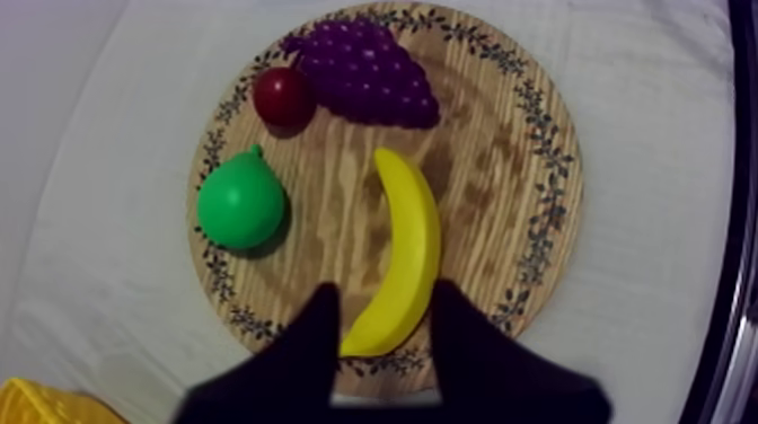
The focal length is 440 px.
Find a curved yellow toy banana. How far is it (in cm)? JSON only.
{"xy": [388, 319], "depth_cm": 28.4}
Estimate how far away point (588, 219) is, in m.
0.294
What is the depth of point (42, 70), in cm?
43.2
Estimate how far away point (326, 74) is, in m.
0.340
